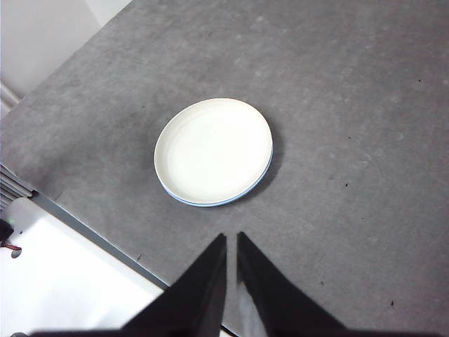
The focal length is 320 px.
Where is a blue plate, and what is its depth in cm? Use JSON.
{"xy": [259, 175], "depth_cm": 48.0}
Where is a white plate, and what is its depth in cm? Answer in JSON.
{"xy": [212, 149], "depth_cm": 54.9}
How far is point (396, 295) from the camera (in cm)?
38.1
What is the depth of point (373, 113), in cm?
52.6
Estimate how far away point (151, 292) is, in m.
0.451
